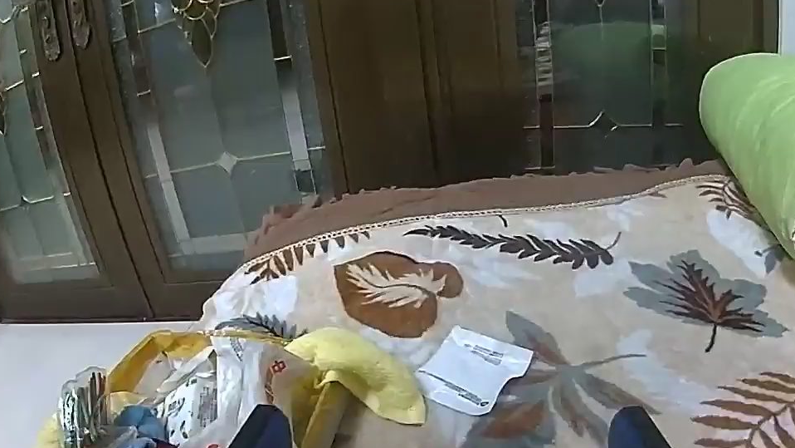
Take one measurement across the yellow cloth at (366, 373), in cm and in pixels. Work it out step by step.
True span ≈ 10.4 cm
Edges: (294, 338), (426, 403)
Span in pixels = √((426 − 294)² + (403 − 338)²) = 147 px
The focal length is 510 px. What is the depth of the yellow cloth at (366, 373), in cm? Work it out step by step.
Distance from the camera = focal length × true span ÷ span in pixels = 510 × 10.4 ÷ 147 = 36.1 cm
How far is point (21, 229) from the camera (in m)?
1.192
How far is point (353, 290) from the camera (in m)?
0.483
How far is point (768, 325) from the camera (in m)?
0.388
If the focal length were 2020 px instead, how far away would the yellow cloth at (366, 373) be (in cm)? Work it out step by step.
Distance from the camera = focal length × true span ÷ span in pixels = 2020 × 10.4 ÷ 147 = 142.9 cm
